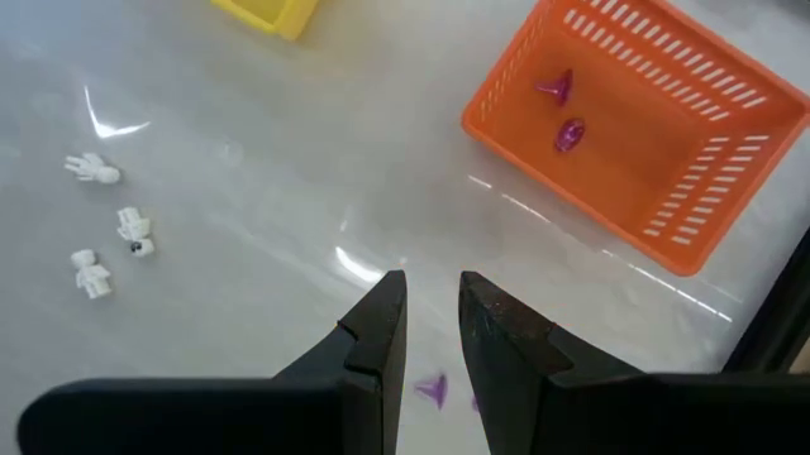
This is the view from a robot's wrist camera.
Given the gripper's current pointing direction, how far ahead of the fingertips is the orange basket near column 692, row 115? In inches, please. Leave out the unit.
7.0
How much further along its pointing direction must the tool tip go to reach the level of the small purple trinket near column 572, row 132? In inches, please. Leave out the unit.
7.0
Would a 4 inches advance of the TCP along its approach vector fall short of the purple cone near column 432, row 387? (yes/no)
yes
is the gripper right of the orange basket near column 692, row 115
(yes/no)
no
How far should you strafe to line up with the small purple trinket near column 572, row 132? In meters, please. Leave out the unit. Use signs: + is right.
+0.102
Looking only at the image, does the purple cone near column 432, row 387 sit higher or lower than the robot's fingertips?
lower
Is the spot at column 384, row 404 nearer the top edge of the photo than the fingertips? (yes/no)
no
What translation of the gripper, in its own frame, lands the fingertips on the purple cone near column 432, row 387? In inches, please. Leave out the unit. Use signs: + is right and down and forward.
(+0.4, +6.0, +5.3)
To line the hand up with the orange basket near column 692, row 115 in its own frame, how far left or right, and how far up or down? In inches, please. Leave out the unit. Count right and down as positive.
(+7.0, -1.2)
